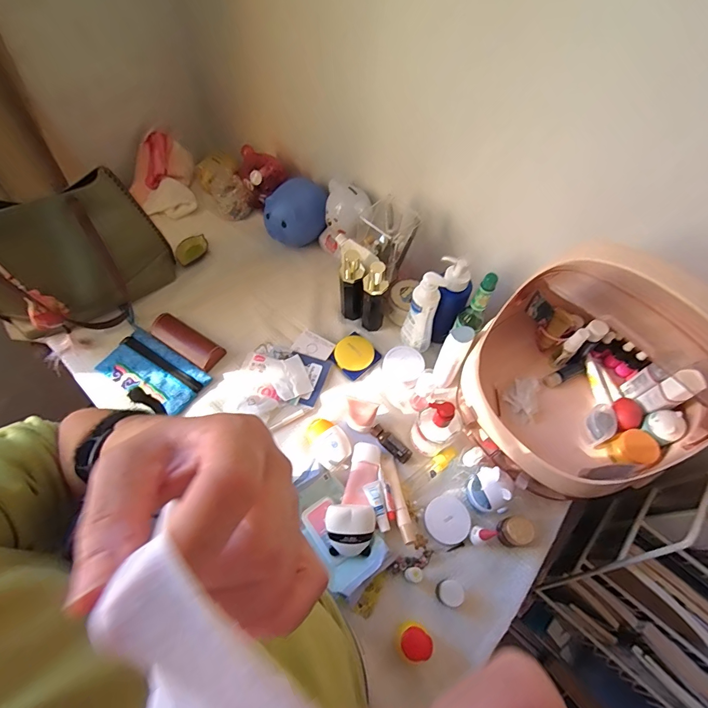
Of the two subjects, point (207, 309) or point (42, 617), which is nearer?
point (42, 617)

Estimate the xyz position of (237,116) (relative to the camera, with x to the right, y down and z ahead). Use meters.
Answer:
(-0.356, -0.727, 1.187)

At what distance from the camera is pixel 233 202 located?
94.6 centimetres

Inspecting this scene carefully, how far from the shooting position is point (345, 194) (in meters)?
0.816

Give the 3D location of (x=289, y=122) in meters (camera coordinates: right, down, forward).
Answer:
(-0.214, -0.767, 1.286)

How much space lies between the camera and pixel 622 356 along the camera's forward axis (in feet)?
2.011

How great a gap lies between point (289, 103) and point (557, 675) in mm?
1864

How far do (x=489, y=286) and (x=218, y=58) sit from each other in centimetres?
102.4

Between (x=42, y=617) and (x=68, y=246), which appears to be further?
(x=68, y=246)

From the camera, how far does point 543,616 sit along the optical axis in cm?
97.7

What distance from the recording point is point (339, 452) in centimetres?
66.8

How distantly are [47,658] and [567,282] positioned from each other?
693mm

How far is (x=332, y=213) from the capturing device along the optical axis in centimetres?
83.2

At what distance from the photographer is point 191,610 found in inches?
3.54

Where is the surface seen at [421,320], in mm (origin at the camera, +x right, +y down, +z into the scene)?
(123, -61, 707)

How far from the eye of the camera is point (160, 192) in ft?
3.182

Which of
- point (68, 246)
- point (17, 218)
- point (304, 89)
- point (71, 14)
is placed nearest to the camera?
point (17, 218)

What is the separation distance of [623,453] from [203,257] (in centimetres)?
89.6

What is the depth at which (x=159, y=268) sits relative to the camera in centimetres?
85.0

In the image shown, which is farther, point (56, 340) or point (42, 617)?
point (56, 340)

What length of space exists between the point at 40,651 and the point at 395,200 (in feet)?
2.472

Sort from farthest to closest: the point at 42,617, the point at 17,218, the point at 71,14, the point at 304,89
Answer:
the point at 304,89
the point at 71,14
the point at 17,218
the point at 42,617

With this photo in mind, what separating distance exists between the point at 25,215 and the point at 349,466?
0.644 metres
